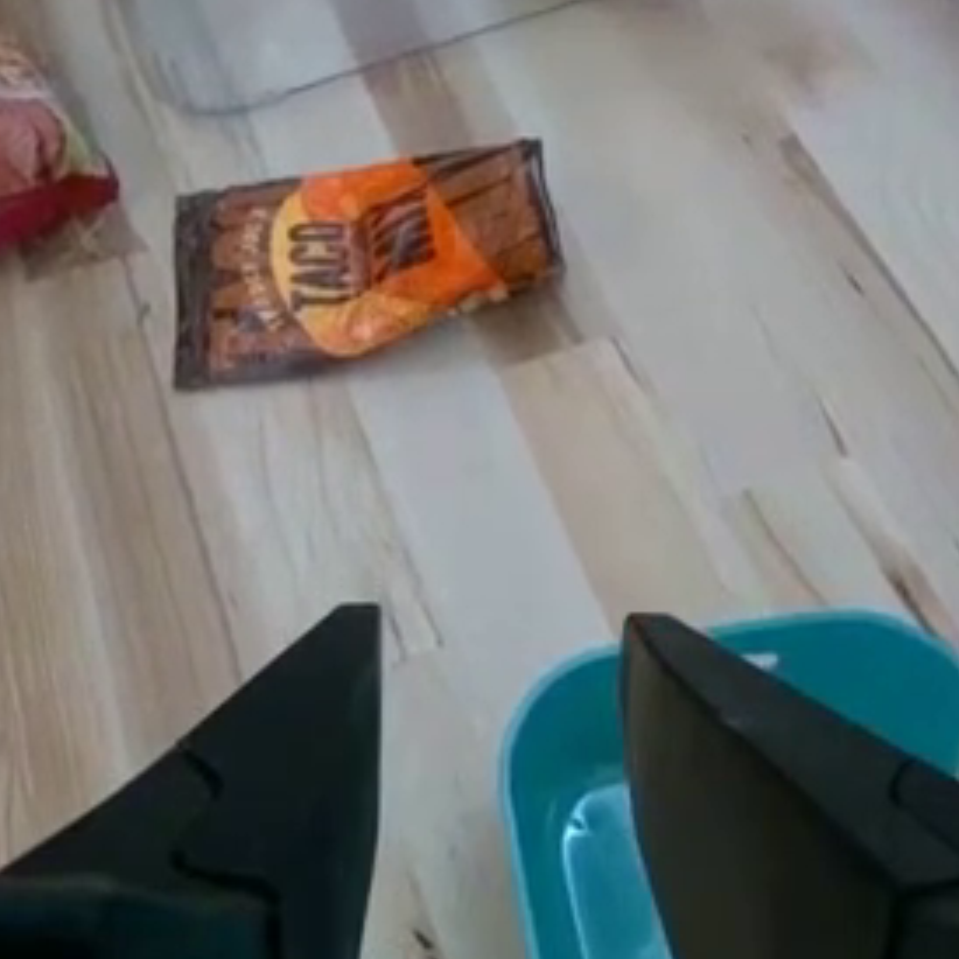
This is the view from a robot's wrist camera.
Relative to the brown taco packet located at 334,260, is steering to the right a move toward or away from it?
away from
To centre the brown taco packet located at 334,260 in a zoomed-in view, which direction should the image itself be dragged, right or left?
right
